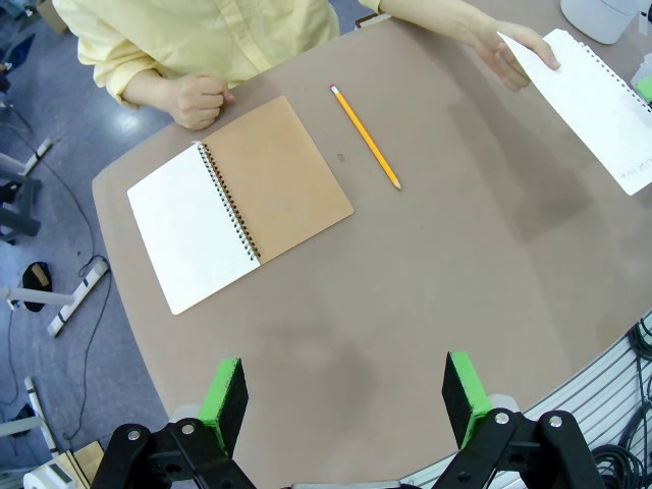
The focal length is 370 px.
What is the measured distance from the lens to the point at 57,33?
1840mm

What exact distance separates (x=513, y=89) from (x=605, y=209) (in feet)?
0.723

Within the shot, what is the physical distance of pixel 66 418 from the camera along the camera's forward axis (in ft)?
4.742

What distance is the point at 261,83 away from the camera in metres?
0.513

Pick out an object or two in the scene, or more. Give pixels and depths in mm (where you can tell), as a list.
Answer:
- notebook [240,199]: 485 mm
- sheet [601,112]

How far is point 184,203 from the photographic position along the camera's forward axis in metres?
0.494

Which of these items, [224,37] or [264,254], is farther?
[224,37]

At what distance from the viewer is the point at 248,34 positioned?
0.523 metres

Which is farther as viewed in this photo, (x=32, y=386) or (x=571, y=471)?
(x=32, y=386)

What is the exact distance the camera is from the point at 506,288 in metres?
0.422

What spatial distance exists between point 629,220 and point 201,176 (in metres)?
0.631

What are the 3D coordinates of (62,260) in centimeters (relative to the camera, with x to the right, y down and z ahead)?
(-132.1, 6.0, 153.7)

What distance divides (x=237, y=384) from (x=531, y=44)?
1.394 ft

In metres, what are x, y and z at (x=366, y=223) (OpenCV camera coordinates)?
(0.053, -0.031, 0.458)

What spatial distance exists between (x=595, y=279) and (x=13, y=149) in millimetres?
2831

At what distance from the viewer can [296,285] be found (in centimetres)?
45.8

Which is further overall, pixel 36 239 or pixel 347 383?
pixel 36 239

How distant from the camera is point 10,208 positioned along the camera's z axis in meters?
1.657
